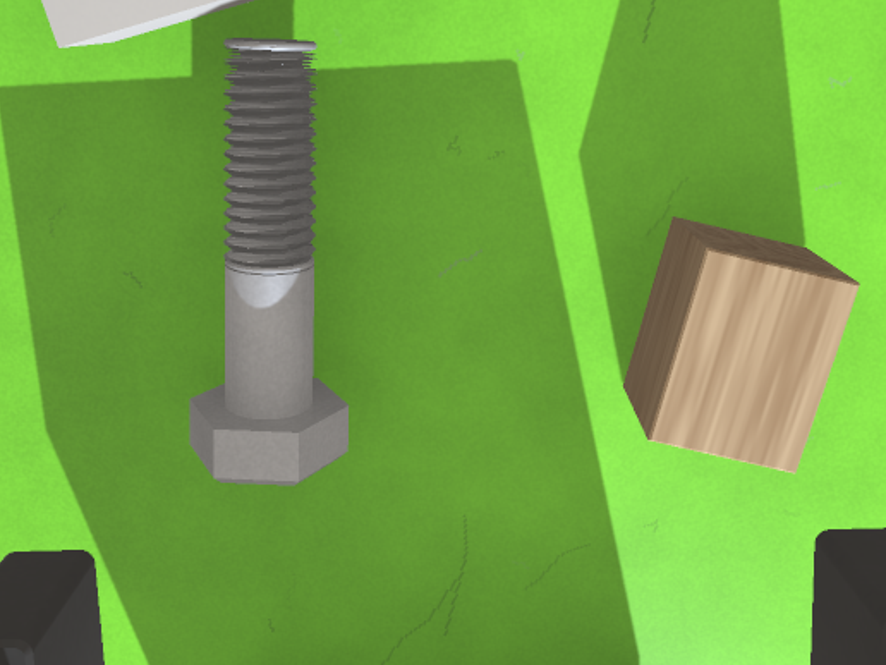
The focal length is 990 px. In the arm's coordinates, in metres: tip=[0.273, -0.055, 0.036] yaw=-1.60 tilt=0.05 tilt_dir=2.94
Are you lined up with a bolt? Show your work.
Bolt: at (268, 282)
Spot straight below the gripper: (451, 335)
Offset right in the picture ~ -0.031 m
Offset up in the picture ~ 0.017 m
Picture right, in the arm's axes = (cos(yaw), sin(yaw)) = (cos(-1.60), sin(-1.60)) = (-0.029, -1.000)
Picture up, in the arm's axes = (-sin(yaw), cos(yaw)) = (1.000, -0.029)
Move = offset right * picture right + offset up * picture up = -0.031 * (-0.029, -1.000) + 0.017 * (1.000, -0.029) = (0.018, 0.031) m
Target = tip + move = (0.273, -0.055) + (0.018, 0.031) = (0.291, -0.024) m
Length of the move = sqrt(0.018**2 + 0.031**2) = 0.036 m
Lined up (within 0.02 m)? 0.036 >= 0.02, so no
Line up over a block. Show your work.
Block: at (737, 344)
Spot straight below the gripper: (451, 335)
Offset right in the picture ~ 0.047 m
Offset up in the picture ~ 0.005 m
Picture right, in the arm's axes = (cos(yaw), sin(yaw)) = (cos(-1.60), sin(-1.60)) = (-0.029, -1.000)
Picture up, in the arm's axes = (-sin(yaw), cos(yaw)) = (1.000, -0.029)
Move = offset right * picture right + offset up * picture up = 0.047 * (-0.029, -1.000) + 0.005 * (1.000, -0.029) = (0.004, -0.047) m
Target = tip + move = (0.273, -0.055) + (0.004, -0.047) = (0.277, -0.102) m
Length of the move = sqrt(0.004**2 + (-0.047)**2) = 0.047 m
Lined up before moving (within 0.02 m)? 0.047 >= 0.02, so no
